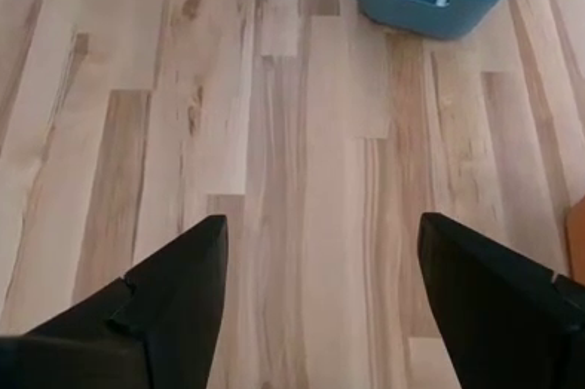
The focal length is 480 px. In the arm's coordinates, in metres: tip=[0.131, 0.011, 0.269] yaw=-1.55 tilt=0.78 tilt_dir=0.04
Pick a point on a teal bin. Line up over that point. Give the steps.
Teal bin: pixel (412, 3)
Where the gripper would land: (306, 326)
Error right in the picture ≈ 0.100 m
Error up in the picture ≈ 0.272 m
Picture right, in the arm's axes = (cos(yaw), sin(yaw)) = (cos(-1.55), sin(-1.55)) = (0.021, -1.000)
Picture up, in the arm's axes = (-sin(yaw), cos(yaw)) = (1.000, 0.021)
Move = error right × picture right + error up × picture up = 0.100 × (0.021, -1.000) + 0.272 × (1.000, 0.021) = (0.274, -0.094) m
Goal = tip + move = (0.131, 0.011) + (0.274, -0.094) = (0.405, -0.083) m
Length of the move = √(0.274² + (-0.094)²) = 0.290 m
Lined up before moving (within 0.02 m)? 0.290 ≥ 0.02, so no
